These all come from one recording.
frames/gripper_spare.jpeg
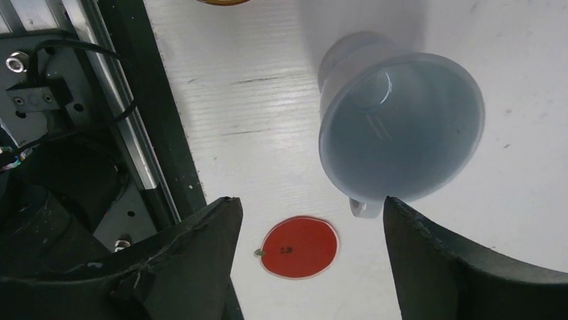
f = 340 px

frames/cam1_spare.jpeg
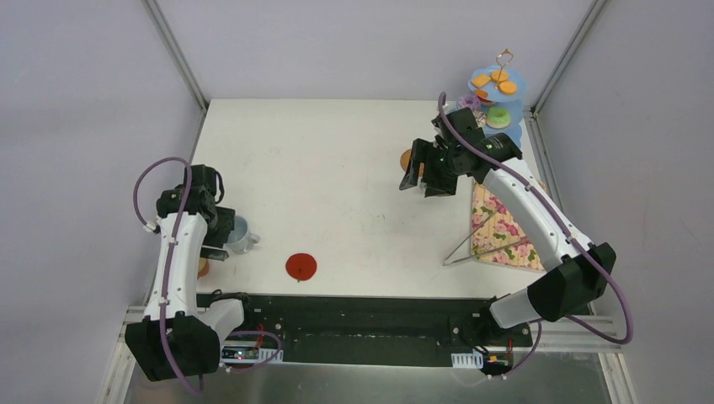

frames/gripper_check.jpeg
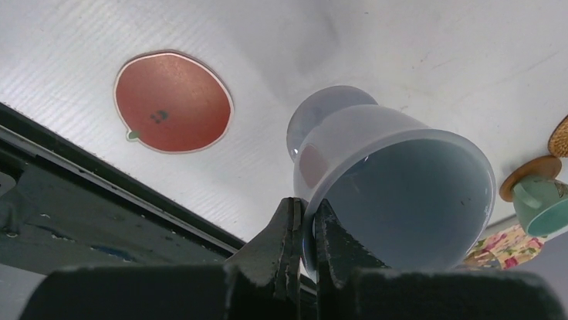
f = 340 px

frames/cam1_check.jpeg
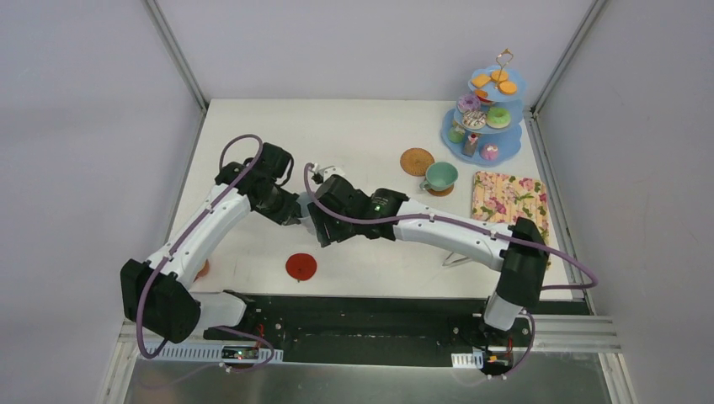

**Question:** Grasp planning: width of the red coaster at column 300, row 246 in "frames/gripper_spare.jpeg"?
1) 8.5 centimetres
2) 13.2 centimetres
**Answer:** 1

